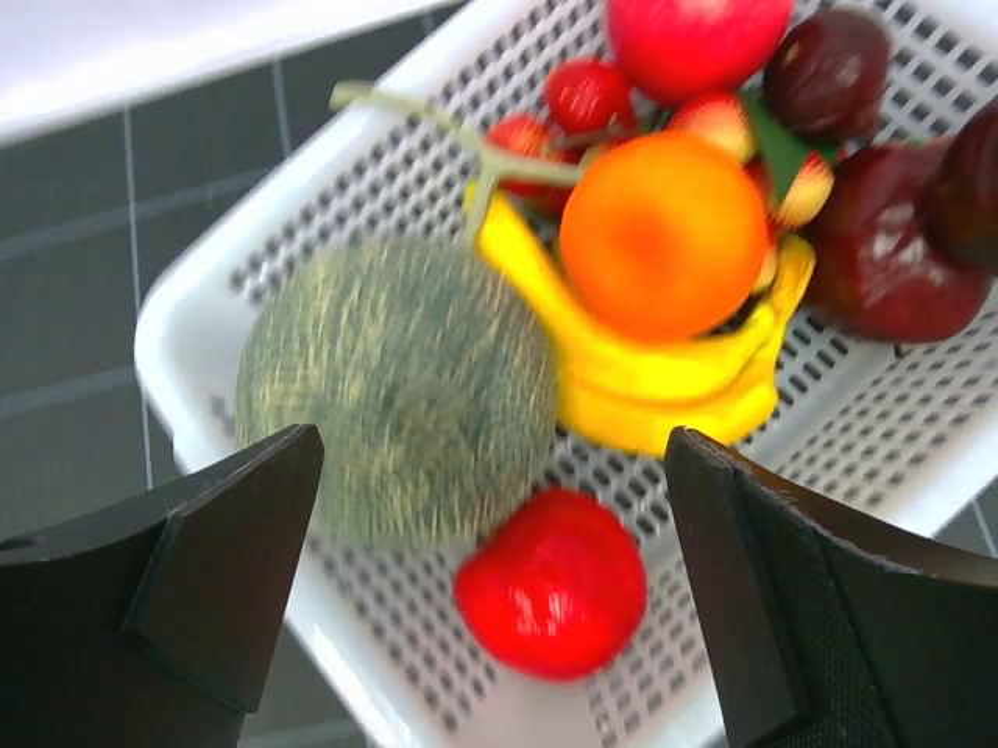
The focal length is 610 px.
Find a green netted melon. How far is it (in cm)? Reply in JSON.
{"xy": [399, 346], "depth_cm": 18.2}
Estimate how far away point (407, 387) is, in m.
0.182
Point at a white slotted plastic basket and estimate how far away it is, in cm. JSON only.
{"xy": [889, 435], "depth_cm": 24.2}
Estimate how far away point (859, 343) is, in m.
0.307
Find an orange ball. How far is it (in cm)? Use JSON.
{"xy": [663, 240], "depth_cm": 20.8}
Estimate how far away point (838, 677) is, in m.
0.076
